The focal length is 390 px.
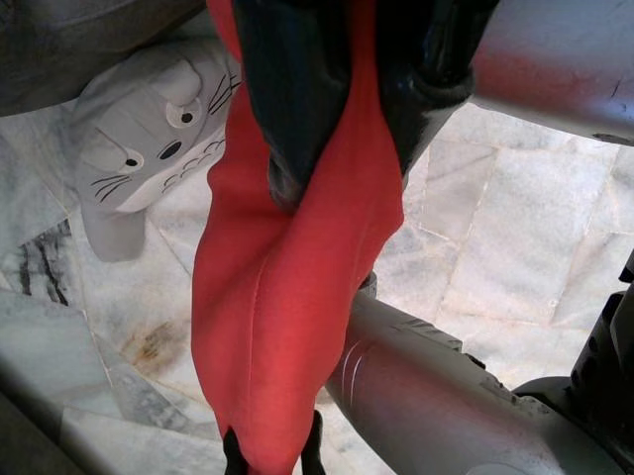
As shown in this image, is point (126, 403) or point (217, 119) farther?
point (126, 403)

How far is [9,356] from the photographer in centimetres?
89.5

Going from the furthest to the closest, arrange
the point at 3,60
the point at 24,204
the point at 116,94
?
1. the point at 24,204
2. the point at 116,94
3. the point at 3,60

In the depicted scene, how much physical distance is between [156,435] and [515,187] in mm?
1029

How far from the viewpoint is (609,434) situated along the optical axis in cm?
19.0

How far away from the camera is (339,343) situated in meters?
0.079

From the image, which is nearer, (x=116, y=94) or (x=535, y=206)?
(x=116, y=94)

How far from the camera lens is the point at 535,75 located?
0.166 metres

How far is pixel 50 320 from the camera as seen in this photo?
86.6cm

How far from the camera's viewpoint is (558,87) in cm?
16.4

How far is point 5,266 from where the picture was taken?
820 mm

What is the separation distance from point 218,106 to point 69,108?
0.964 ft

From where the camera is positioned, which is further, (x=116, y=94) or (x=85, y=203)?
(x=85, y=203)

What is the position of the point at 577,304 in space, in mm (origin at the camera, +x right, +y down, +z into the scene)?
(579, 156, 885)

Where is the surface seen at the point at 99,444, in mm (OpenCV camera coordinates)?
(-565, 533, 991)

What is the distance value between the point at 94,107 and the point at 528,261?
861mm

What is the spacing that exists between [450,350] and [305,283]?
0.233 metres

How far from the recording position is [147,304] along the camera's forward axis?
2.818ft

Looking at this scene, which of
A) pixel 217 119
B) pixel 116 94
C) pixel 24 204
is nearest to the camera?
pixel 116 94

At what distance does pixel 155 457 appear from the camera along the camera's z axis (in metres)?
1.012

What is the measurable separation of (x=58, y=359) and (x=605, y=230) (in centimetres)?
124.8

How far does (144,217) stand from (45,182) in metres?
0.197

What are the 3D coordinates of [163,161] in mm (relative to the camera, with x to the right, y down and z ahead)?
(-261, -122, 648)
